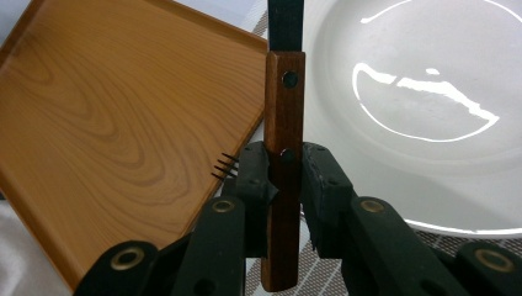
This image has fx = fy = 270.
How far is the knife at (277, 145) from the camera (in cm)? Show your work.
Real span ≈ 1.3 cm
Endpoints: (264, 145), (301, 146)
Span in pixels = √((301 - 264)² + (146 - 145)²) = 37 px
Distance from the camera = focal length · real span / span in pixels = 270 · 1.3 / 37 = 9.5 cm
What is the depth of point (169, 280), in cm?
6.3
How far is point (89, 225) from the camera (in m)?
0.25
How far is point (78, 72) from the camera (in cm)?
30.2
